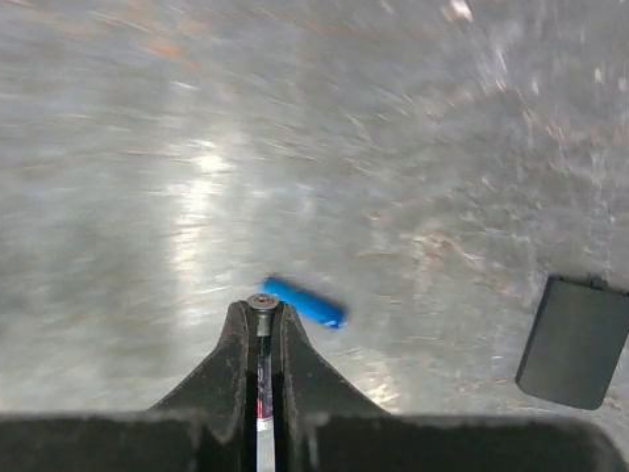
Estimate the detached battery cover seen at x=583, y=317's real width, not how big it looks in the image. The span of the detached battery cover seen at x=583, y=317 from edge to edge is 1.5 inches.
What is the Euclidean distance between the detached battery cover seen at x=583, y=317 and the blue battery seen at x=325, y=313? Between the detached battery cover seen at x=583, y=317 and the blue battery seen at x=325, y=313, the distance is 4.5 inches.
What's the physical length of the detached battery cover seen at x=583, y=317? The object referred to as the detached battery cover seen at x=583, y=317 is roughly 2.4 inches long.
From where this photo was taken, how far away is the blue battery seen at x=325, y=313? From the lens, the blue battery seen at x=325, y=313 is about 9.6 inches away.
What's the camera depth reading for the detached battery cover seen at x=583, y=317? The range from the camera to the detached battery cover seen at x=583, y=317 is 9.0 inches.
